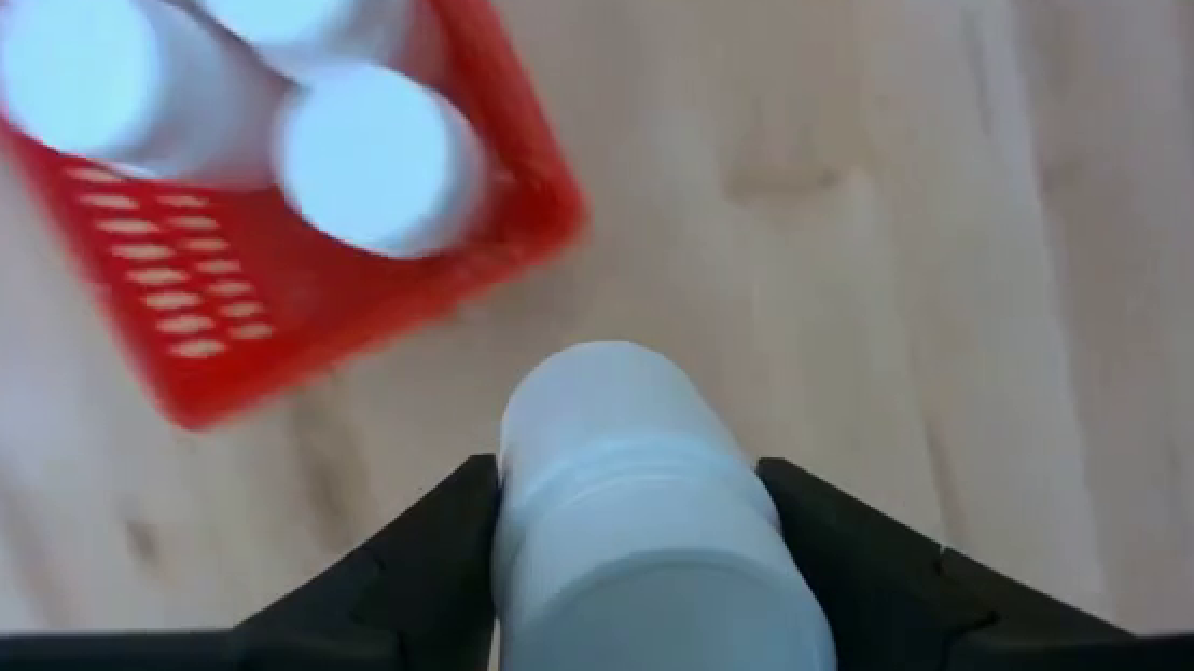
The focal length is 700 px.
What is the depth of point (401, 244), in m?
0.149
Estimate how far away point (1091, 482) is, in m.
0.230
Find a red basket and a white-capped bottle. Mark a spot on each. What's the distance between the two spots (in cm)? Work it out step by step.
Red basket: pixel (246, 303), depth ≈ 20.1 cm
White-capped bottle: pixel (380, 158), depth ≈ 14.4 cm
Difference across the image ≈ 5.9 cm
Depth difference = 20.1 − 14.4 = 5.7 cm
Total distance = √(difference across the image² + depth difference²) = √(5.9² + 5.7²) = 8.2 cm
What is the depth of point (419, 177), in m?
0.145
